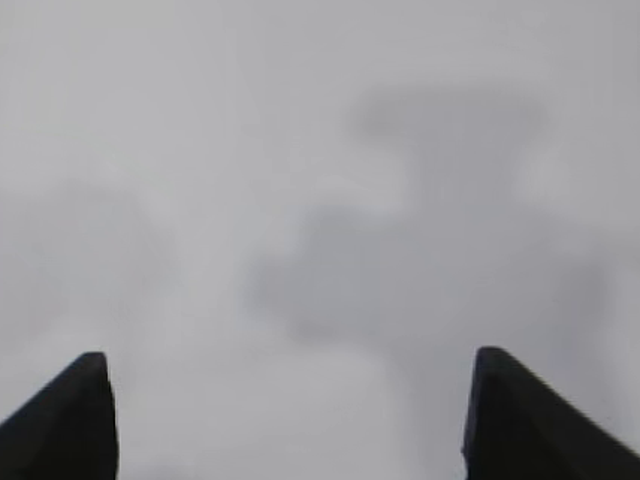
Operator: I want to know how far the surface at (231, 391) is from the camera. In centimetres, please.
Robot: 33.8 cm
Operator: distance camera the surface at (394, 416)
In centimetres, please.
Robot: 33.4 cm
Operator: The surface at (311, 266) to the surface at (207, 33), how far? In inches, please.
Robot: 6.3 in
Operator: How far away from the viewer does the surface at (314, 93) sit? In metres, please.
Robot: 0.412 m
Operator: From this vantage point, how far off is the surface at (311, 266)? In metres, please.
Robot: 0.366 m
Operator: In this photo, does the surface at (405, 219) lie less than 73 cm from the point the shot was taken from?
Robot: yep
